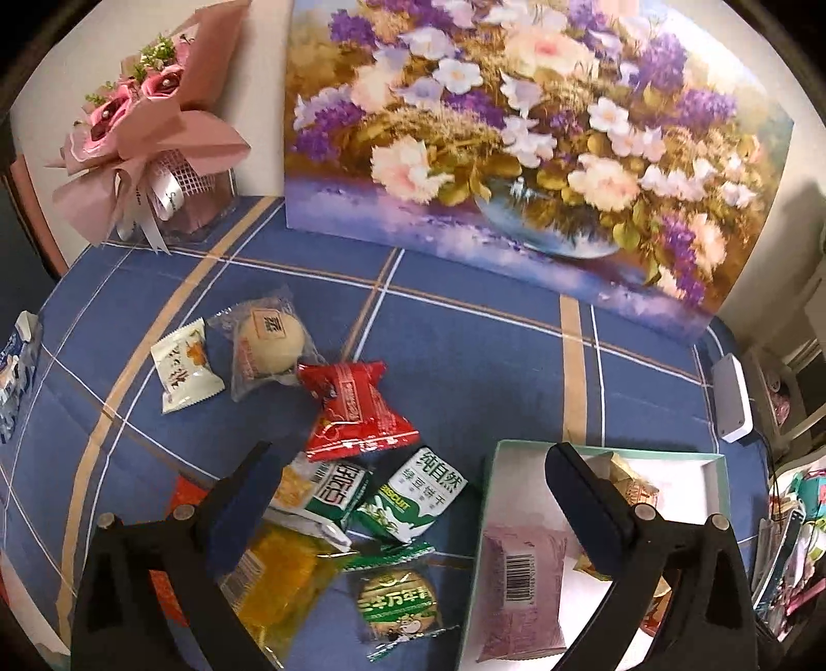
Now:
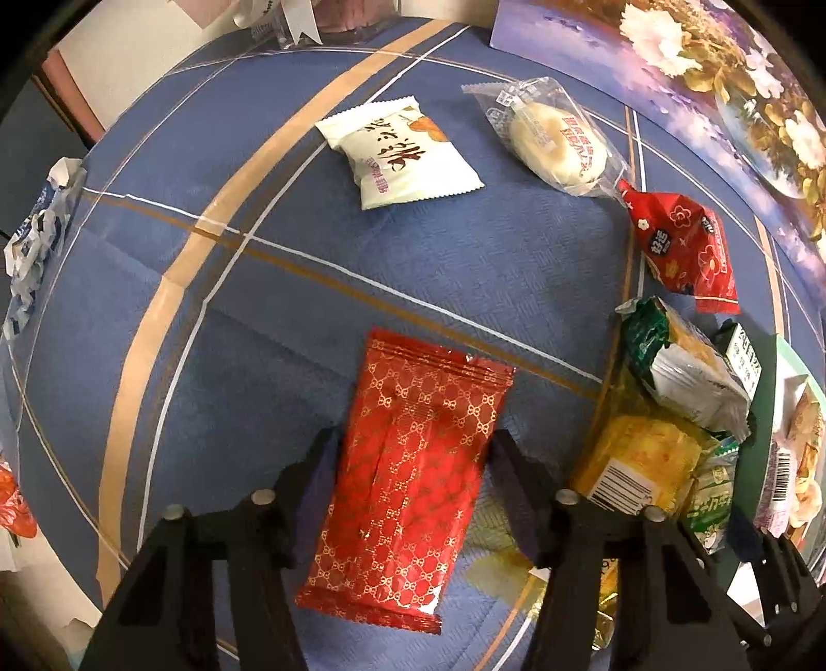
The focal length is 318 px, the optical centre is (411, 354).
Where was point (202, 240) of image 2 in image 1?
[106, 419]
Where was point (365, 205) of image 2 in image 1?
[163, 411]
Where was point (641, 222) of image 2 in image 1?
[313, 393]
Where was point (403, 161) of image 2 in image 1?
[177, 383]
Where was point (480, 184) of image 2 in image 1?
[222, 387]
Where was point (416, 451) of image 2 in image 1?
hidden
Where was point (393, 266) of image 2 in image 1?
[178, 443]
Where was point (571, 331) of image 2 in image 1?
hidden
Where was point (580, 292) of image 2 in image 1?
hidden
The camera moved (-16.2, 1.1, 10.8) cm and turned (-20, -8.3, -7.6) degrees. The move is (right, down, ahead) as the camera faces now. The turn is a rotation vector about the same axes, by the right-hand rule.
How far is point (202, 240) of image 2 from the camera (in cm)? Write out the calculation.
In image 1: (106, 419)
Lens distortion: too large to triangulate
Estimated depth ~ 14.3 cm
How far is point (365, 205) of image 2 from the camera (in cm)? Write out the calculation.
In image 1: (163, 411)
Lens distortion: too large to triangulate
Estimated depth ~ 13.2 cm
